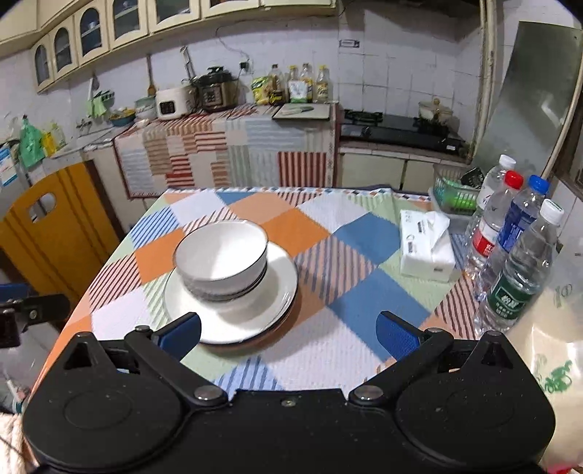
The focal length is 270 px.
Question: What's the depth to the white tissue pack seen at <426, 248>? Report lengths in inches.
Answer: about 16.2in

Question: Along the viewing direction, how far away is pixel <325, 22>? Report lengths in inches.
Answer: about 45.7in

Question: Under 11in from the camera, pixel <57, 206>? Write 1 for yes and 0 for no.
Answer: 0

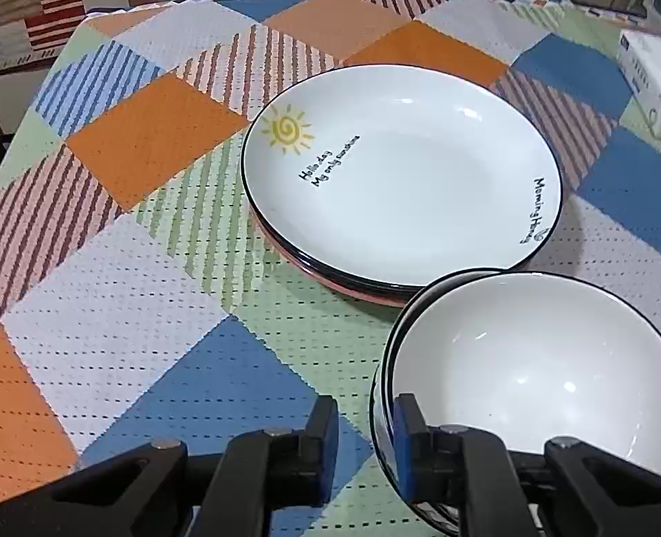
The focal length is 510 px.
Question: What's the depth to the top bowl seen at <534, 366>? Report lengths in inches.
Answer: about 8.7in

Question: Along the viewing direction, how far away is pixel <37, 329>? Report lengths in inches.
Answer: about 11.9in

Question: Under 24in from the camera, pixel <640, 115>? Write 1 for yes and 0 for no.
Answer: 1

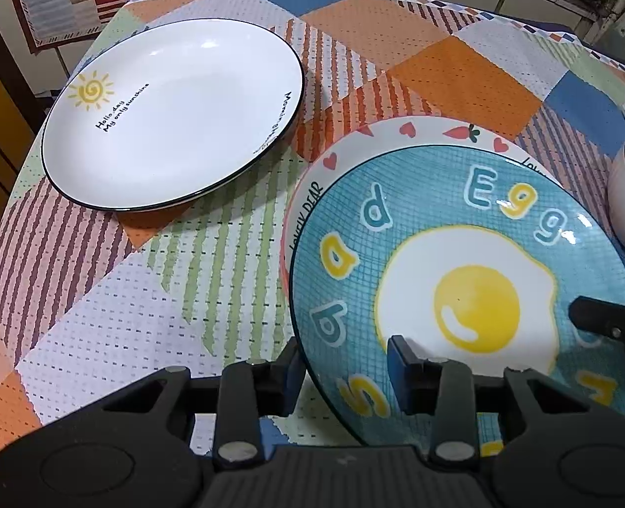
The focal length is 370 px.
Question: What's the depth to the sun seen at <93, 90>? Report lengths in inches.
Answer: about 10.0in

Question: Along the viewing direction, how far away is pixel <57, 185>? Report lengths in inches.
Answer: about 7.8in

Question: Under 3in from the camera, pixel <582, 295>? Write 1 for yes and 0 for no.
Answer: 0

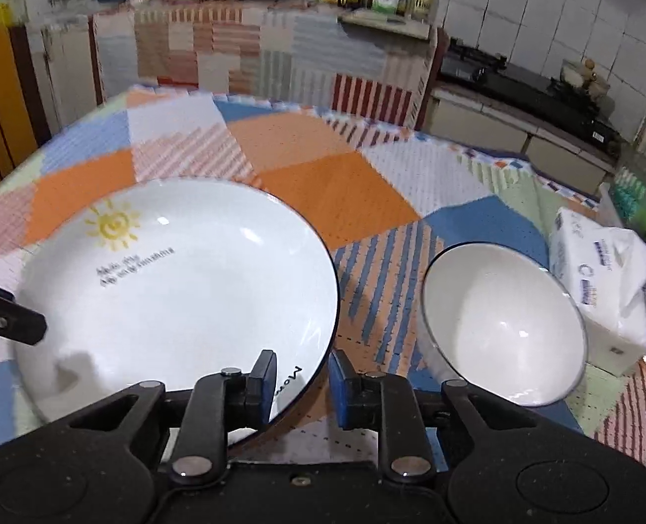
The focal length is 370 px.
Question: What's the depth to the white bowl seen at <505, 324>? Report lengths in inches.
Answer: about 9.6in

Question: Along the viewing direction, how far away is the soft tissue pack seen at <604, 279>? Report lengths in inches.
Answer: about 9.6in

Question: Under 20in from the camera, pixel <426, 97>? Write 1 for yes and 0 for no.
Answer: 0

